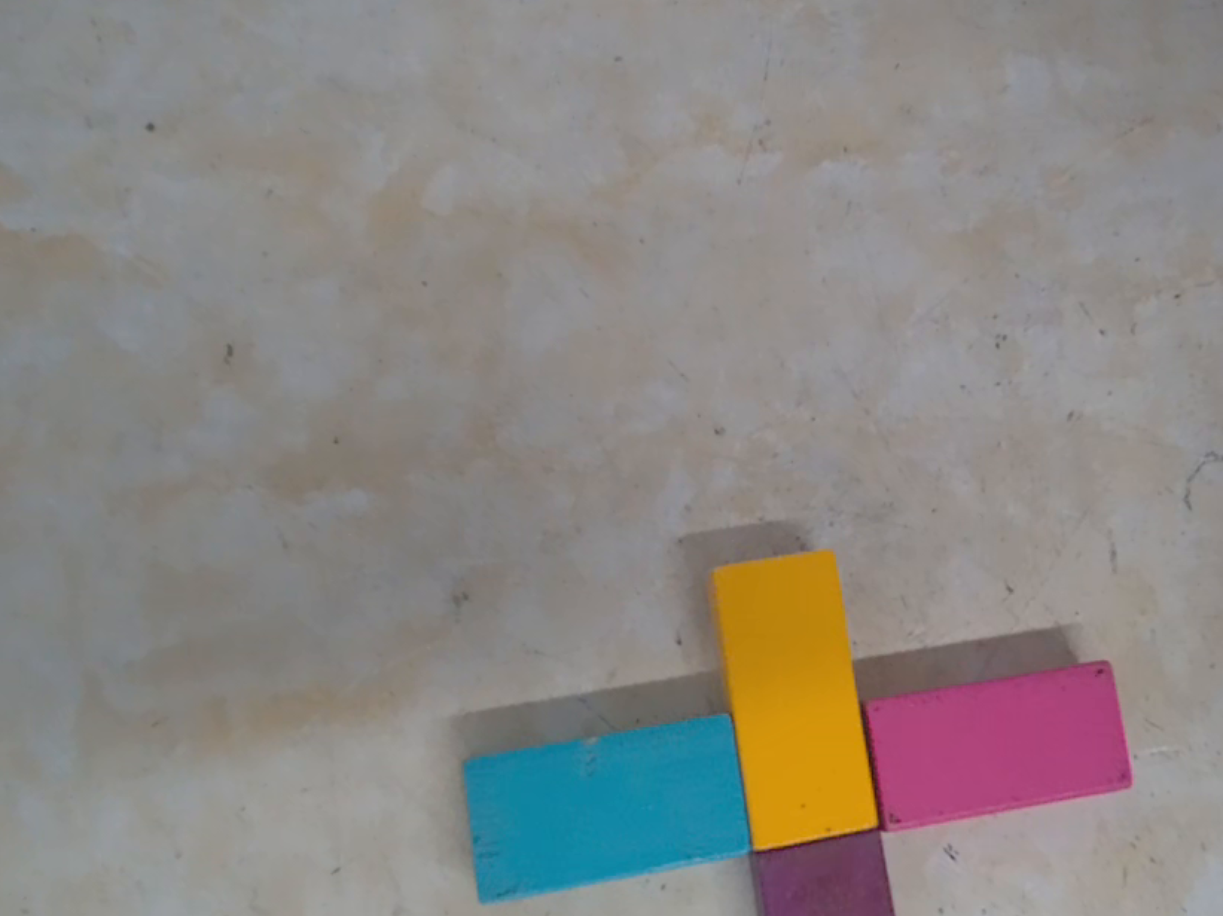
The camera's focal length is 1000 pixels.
Q1. For this image, determine the depth of the purple block at (817, 885). Answer in a sentence.
A1. Measured from the camera, the purple block at (817, 885) is 21.9 cm away.

Q2. If you measured straight from the teal block at (619, 805) to the purple block at (817, 885) with a ruler, what would you get? Answer in a sentence.
A2. Measured point to point, the teal block at (619, 805) and the purple block at (817, 885) are 4.6 cm apart.

Q3. What is the distance between the camera and the yellow block at (777, 601)? Answer in a sentence.
A3. Looking through the camera, the yellow block at (777, 601) is about 22.5 cm away.

Q4. I need the width of the yellow block at (777, 601). Answer in a sentence.
A4. Measured across, the yellow block at (777, 601) comes to 2.8 cm.

Q5. What would a ruler say the teal block at (619, 805) is, lengthwise? Answer in a sentence.
A5. From one end to the other, the teal block at (619, 805) is roughly 5.9 cm.

